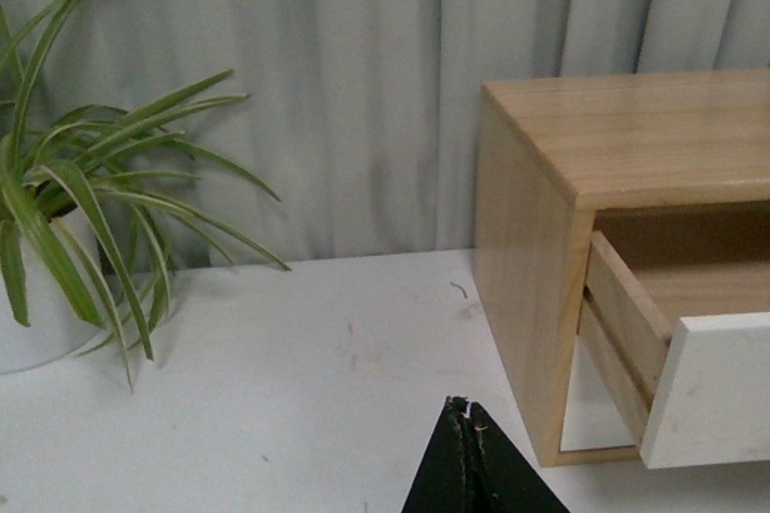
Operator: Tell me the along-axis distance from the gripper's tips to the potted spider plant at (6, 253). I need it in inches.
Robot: 10.9
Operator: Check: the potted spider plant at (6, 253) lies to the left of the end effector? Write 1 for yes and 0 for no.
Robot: 1
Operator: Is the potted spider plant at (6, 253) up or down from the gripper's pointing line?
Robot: down
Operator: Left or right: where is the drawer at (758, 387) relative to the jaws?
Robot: right
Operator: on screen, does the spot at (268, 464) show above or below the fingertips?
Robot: below
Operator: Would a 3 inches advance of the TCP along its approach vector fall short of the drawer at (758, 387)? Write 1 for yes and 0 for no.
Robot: 1
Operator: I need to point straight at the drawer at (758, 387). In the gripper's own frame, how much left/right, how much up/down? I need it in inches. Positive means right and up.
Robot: (5.6, -3.6)
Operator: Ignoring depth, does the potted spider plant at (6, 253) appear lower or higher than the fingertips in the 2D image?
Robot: higher
